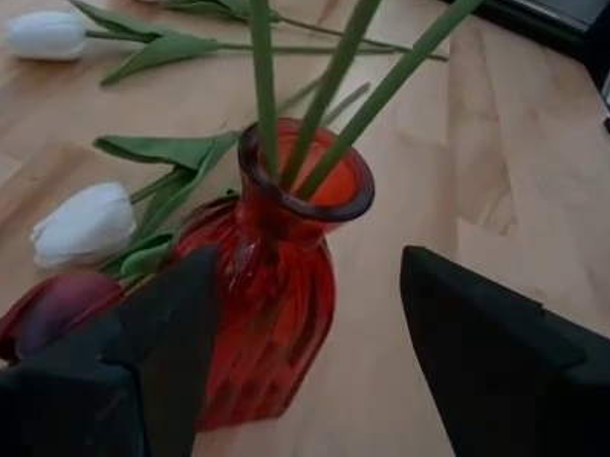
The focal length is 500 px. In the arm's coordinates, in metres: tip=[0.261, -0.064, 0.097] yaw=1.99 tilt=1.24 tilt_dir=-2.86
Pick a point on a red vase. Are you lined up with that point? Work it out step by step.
Red vase: at (268, 228)
Where the gripper would land if it went straight down: (192, 453)
Gap right in the picture ≈ -0.006 m, ignoring height (the point only appears right of the landing spot because of the viewpoint)
Gap up in the picture ≈ 0.020 m
Picture right, in the arm's axes = (cos(yaw), sin(yaw)) = (cos(1.99), sin(1.99)) = (-0.407, 0.913)
Picture up, in the arm's axes = (-sin(yaw), cos(yaw)) = (-0.913, -0.407)
Move = gap right × picture right + gap up × picture up = -0.006 × (-0.407, 0.913) + 0.020 × (-0.913, -0.407) = (-0.016, -0.014) m
Target = tip + move = (0.261, -0.064) + (-0.016, -0.014) = (0.245, -0.078) m
Distance to move = √((-0.016)² + (-0.014)²) = 0.021 m
Lined up (within 0.02 m)? 0.021 ≥ 0.02, so no
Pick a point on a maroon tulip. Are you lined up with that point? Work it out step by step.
Maroon tulip: at (74, 295)
Where the gripper would land if it went straight down: (192, 453)
Gap right in the picture ≈ -0.053 m
Gap up in the picture ≈ 0.033 m
Picture right, in the arm's axes = (cos(yaw), sin(yaw)) = (cos(1.99), sin(1.99)) = (-0.407, 0.913)
Picture up, in the arm's axes = (-sin(yaw), cos(yaw)) = (-0.913, -0.407)
Move = gap right × picture right + gap up × picture up = -0.053 × (-0.407, 0.913) + 0.033 × (-0.913, -0.407) = (-0.009, -0.062) m
Target = tip + move = (0.261, -0.064) + (-0.009, -0.062) = (0.252, -0.126) m
Distance to move = √((-0.009)² + (-0.062)²) = 0.063 m
Lined up (within 0.02 m)? 0.063 ≥ 0.02, so no
